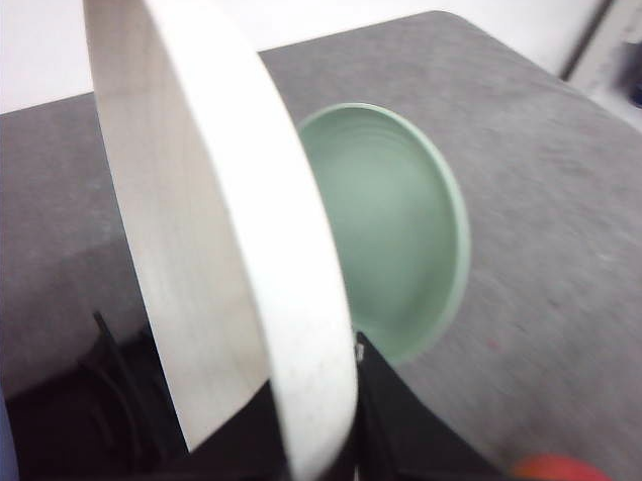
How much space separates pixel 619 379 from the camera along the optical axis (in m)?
0.413

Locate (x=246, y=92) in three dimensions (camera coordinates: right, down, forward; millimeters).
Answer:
(-13, -26, 80)

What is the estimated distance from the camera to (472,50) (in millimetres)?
769

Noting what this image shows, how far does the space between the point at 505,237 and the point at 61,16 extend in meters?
0.539

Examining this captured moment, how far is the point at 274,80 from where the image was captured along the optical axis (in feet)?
2.133

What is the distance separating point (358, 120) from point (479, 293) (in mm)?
231

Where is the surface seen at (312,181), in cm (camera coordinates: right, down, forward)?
(-0.1, -1.1, 8.3)

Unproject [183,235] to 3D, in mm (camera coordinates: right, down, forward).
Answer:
(-64, -2, 217)

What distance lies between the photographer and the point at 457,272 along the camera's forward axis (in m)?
0.297

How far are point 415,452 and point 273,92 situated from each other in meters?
0.066

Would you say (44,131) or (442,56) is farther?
(442,56)

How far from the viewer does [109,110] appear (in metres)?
0.200

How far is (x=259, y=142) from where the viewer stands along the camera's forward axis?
0.078 m

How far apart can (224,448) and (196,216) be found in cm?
13.5

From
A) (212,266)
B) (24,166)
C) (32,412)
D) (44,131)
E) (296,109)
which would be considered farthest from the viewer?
(296,109)

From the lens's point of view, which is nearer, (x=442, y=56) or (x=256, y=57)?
(x=256, y=57)

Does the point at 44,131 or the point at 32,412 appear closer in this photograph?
the point at 32,412

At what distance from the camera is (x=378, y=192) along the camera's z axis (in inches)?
13.58

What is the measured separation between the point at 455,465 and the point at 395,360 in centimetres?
27.4

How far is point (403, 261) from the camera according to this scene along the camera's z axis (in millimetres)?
340

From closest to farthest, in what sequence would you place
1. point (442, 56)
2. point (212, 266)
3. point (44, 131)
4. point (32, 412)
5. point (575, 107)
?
1. point (212, 266)
2. point (32, 412)
3. point (44, 131)
4. point (575, 107)
5. point (442, 56)

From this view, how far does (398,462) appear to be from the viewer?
2.80 inches

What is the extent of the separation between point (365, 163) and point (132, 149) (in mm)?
182
